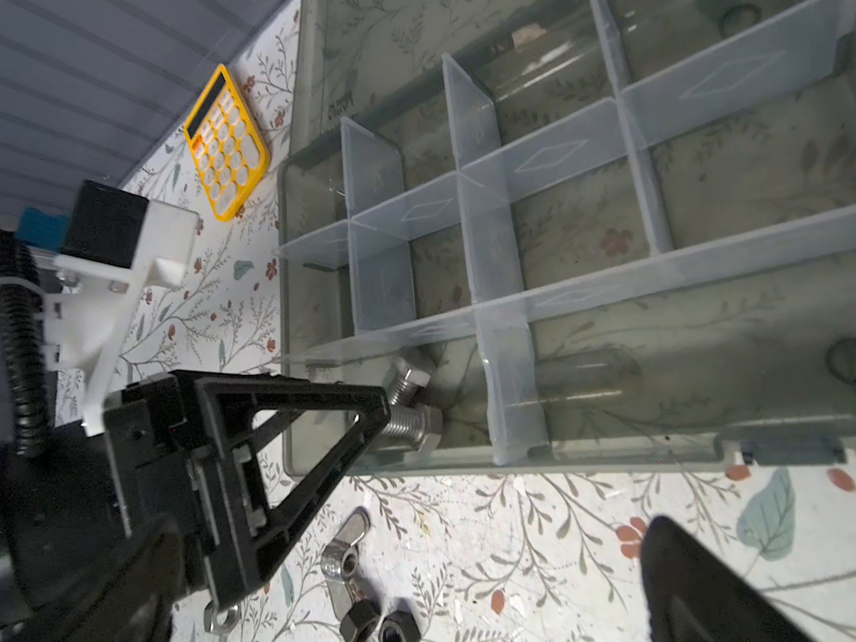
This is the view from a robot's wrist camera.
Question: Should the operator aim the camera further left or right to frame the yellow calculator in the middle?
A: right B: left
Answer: B

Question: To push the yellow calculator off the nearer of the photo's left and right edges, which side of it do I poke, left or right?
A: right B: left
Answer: A

